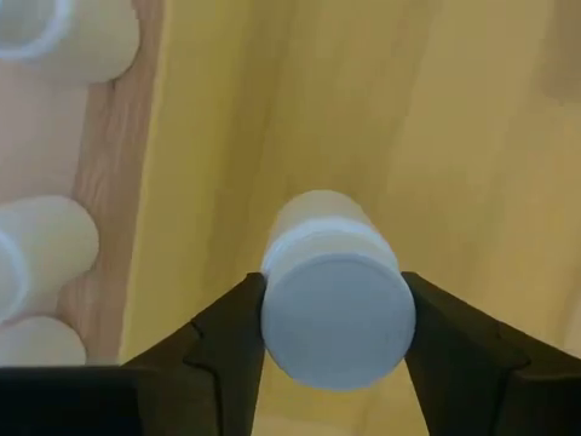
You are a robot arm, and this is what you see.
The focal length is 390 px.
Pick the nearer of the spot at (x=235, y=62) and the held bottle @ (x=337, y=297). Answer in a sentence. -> Of the held bottle @ (x=337, y=297) and the spot at (x=235, y=62), the one nearer the lens is the held bottle @ (x=337, y=297).
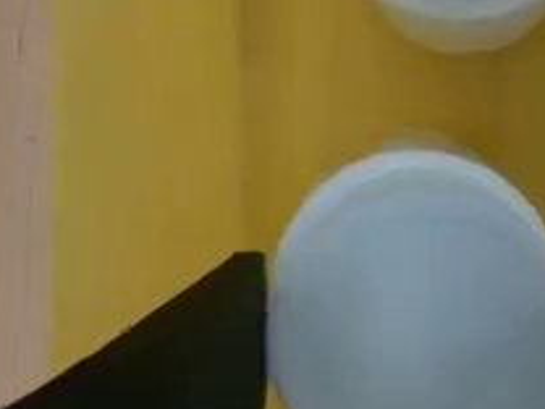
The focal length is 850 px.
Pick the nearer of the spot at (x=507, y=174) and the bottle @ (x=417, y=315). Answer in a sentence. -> Of the bottle @ (x=417, y=315) and the spot at (x=507, y=174), the one nearer the lens is the bottle @ (x=417, y=315).
